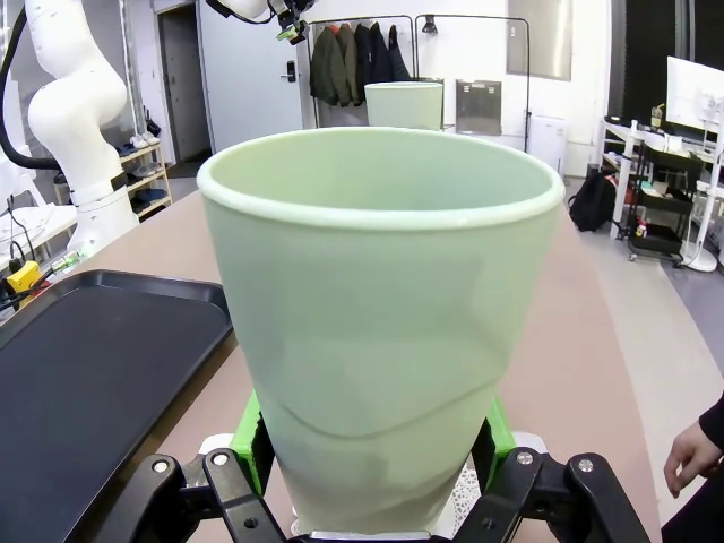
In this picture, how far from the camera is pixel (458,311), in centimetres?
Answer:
6 centimetres.
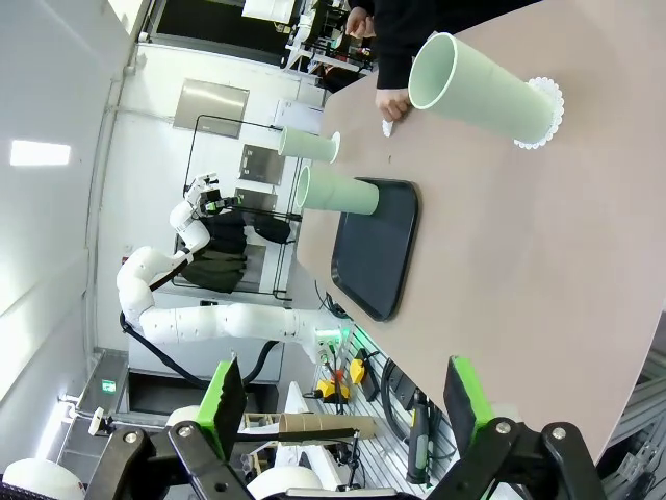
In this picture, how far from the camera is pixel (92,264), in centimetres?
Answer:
402 centimetres.
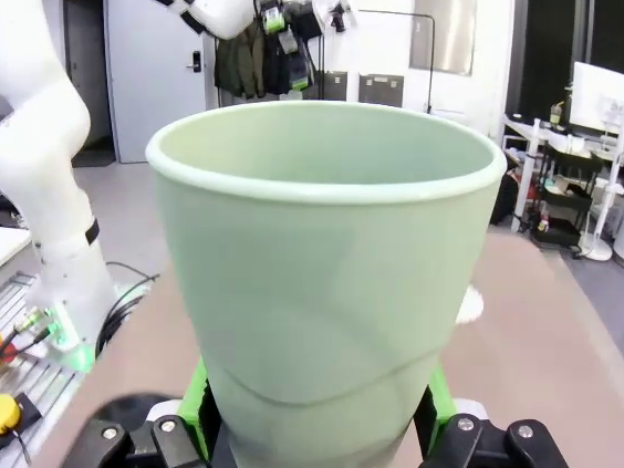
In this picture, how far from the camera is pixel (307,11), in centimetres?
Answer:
55 centimetres.
